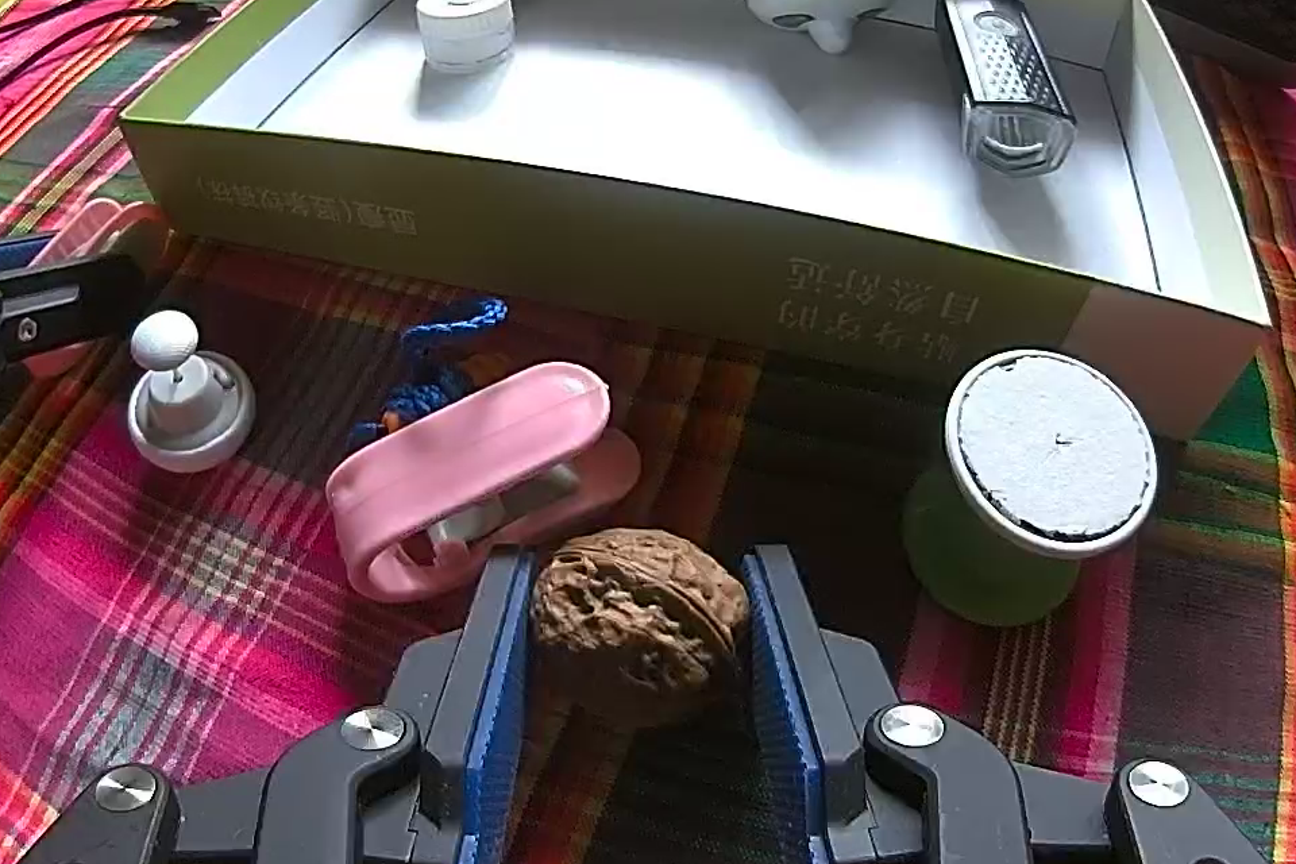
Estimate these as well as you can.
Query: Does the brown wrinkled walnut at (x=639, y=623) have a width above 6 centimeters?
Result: No.
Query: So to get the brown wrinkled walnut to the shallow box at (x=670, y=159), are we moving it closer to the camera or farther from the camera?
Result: farther
